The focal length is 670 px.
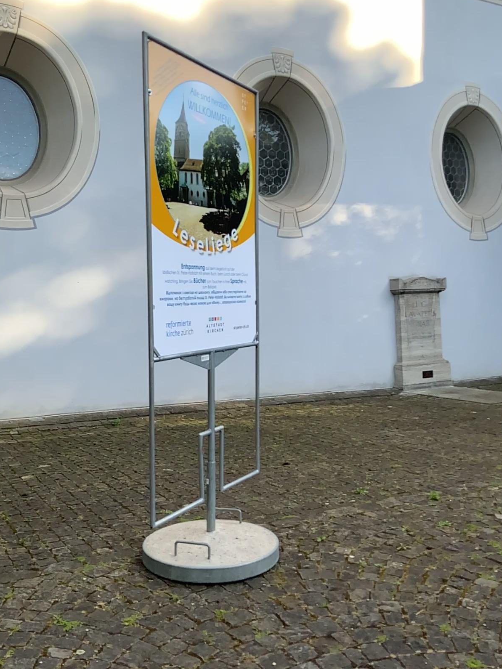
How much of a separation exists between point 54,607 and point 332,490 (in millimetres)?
2073

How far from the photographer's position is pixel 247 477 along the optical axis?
14.7ft

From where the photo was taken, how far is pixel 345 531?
138 inches

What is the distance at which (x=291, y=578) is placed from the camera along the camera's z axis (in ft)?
9.60

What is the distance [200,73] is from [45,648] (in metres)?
2.35

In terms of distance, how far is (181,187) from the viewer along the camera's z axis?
116 inches

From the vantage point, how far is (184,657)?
2.29 metres

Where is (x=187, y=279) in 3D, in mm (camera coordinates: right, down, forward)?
(-284, -248, 2985)

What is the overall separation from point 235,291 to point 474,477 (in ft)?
7.55

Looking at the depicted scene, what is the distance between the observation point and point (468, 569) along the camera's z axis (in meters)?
3.03

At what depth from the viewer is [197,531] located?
3200 mm

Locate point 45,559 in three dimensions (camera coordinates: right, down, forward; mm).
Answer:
(-948, 1038, 3094)

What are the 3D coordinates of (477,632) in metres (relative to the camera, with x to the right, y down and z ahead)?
(0.82, 1.07, 2.47)

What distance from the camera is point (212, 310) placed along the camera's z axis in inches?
125

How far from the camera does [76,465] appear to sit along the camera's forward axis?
16.3 feet

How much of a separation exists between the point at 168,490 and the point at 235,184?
2.20 metres
